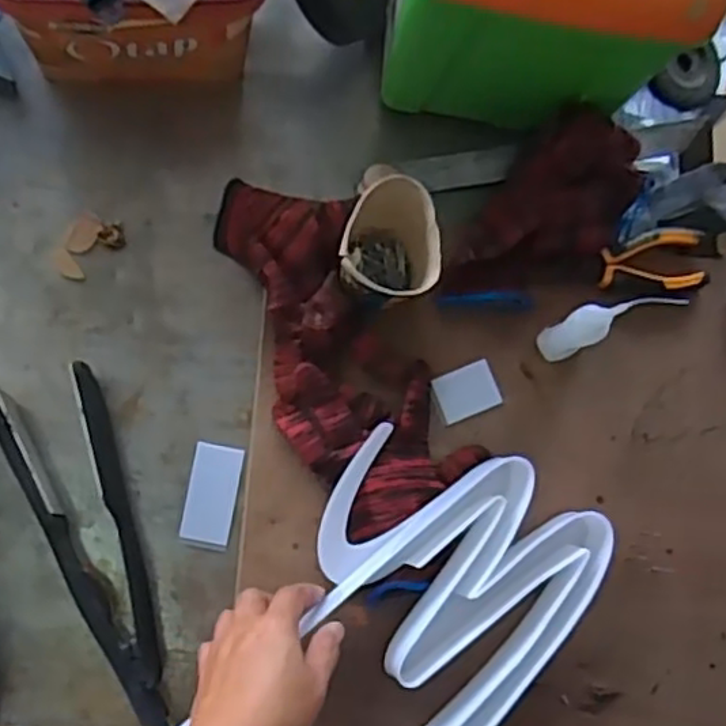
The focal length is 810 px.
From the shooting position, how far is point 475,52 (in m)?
0.64

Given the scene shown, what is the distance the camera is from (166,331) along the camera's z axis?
2.127ft

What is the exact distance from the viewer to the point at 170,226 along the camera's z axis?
0.67 m

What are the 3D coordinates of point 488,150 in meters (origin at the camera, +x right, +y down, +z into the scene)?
(0.102, -0.168, 0.711)

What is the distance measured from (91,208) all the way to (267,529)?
0.949 ft

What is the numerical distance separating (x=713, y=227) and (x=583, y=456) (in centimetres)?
21.7

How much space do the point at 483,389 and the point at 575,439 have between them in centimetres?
9.1

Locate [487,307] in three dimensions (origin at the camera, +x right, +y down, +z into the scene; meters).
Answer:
(0.099, -0.039, 0.670)

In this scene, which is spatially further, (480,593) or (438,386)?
(438,386)

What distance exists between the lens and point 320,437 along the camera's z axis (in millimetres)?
619

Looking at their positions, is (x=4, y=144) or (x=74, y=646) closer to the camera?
(x=74, y=646)

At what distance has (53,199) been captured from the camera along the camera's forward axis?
0.66 metres

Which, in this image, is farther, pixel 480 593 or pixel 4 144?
pixel 4 144

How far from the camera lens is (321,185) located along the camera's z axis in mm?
704

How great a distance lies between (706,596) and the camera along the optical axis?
2.162ft

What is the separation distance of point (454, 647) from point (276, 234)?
0.34 m

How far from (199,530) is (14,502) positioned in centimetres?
14.3

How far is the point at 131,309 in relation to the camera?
25.52 inches

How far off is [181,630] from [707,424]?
1.529ft

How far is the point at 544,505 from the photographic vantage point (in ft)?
2.18

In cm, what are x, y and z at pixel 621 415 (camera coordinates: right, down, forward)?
(21.4, 4.8, 68.0)
